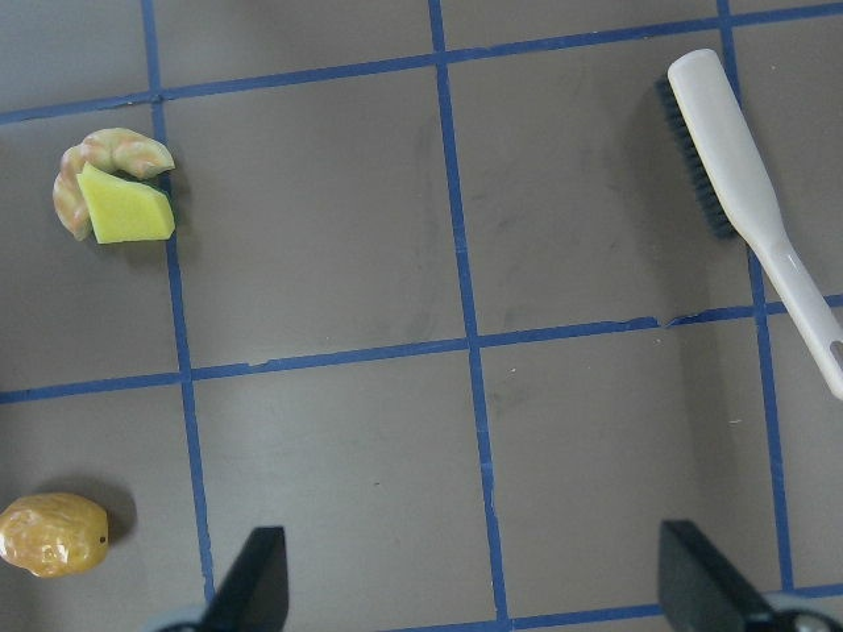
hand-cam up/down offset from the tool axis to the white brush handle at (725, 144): 15.5 cm up
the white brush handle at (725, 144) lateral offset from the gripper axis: 20.8 cm right
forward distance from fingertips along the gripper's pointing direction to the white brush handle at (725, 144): 31.2 cm
